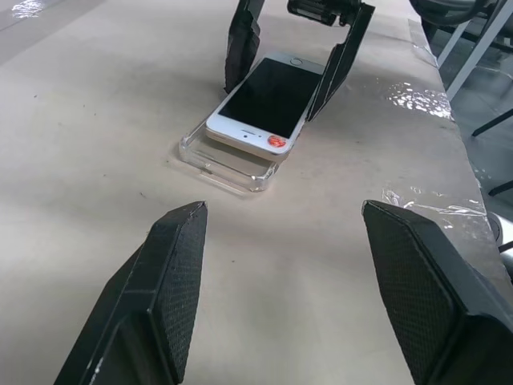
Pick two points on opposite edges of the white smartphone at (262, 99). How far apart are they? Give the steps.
Physical size: about 5.3 cm
Opposite edges: (234, 89), (306, 116)
Apparent size = sqrt((306 - 234)^2 + (116 - 89)^2) = 77 px
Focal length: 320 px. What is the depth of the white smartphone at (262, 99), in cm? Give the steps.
Distance from the camera = focal length * physical size / apparent size = 320 * 5.3 / 77 = 22.0 cm
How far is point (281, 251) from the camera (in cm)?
15.3
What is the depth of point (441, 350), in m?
0.06
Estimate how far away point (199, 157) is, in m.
0.19
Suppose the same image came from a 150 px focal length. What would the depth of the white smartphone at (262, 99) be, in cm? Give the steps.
Distance from the camera = focal length * physical size / apparent size = 150 * 5.3 / 77 = 10.3 cm
